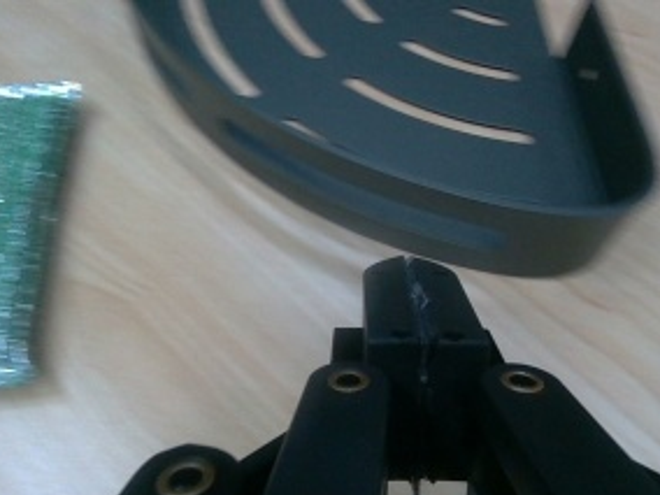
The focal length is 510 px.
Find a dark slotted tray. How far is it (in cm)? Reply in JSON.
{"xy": [400, 110], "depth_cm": 22.9}
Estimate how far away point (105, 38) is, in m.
0.24
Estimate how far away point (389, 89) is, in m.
0.23
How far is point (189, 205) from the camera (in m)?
0.20
